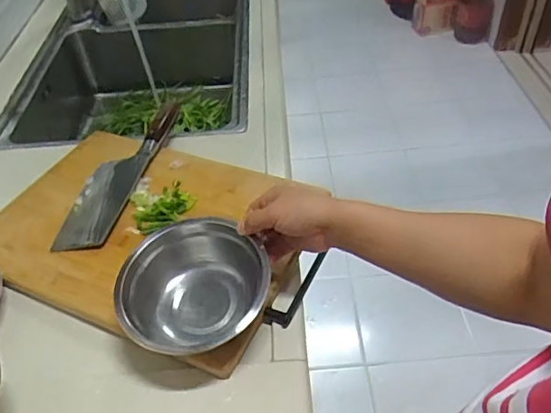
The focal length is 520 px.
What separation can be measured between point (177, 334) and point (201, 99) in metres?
0.783

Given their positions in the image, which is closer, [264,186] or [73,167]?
[264,186]

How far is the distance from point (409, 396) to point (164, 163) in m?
0.962

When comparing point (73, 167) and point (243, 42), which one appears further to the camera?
point (243, 42)

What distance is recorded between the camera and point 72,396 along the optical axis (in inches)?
20.62

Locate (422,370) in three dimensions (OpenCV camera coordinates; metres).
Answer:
(0.391, 0.437, 1.364)

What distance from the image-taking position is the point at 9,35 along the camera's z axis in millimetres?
1213

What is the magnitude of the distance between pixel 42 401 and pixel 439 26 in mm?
2241

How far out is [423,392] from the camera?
4.374 feet

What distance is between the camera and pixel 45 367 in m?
0.539

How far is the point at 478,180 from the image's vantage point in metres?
1.928

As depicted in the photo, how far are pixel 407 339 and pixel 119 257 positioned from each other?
1.031m

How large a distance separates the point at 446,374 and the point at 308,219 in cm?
105.1

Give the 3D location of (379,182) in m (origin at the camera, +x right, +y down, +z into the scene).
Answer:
(0.398, -0.092, 1.969)

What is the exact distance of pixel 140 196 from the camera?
2.206 feet

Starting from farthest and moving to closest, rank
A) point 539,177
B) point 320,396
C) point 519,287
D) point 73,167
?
point 539,177 > point 320,396 > point 73,167 > point 519,287

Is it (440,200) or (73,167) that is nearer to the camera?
(73,167)

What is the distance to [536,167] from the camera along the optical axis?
1.894 m

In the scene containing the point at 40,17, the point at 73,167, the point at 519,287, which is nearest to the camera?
the point at 519,287

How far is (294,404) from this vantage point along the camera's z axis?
1.623ft

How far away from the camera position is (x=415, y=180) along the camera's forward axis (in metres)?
1.974

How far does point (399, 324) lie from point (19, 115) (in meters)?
1.069

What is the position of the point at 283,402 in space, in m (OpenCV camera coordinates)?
(0.007, 0.189, 0.495)
